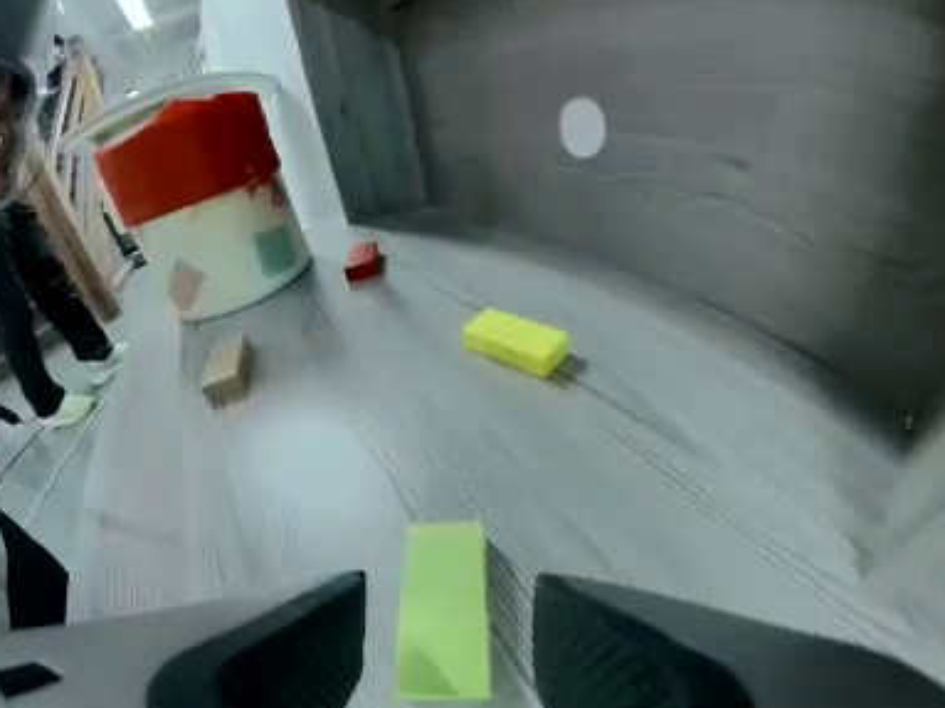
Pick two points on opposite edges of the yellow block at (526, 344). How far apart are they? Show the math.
Actual size ≈ 6.8 cm
Edges: (467, 322), (567, 360)
Size in the image = √((567 - 467)² + (360 - 322)²) = 107 px
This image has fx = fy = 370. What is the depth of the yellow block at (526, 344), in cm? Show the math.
Depth = focal length × actual size / size in the image = 370 × 6.8 / 107 = 23.5 cm
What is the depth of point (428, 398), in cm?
21.3
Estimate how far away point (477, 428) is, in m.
0.190
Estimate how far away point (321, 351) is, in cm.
26.7
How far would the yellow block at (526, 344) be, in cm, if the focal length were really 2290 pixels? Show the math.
Depth = focal length × actual size / size in the image = 2290 × 6.8 / 107 = 145.5 cm
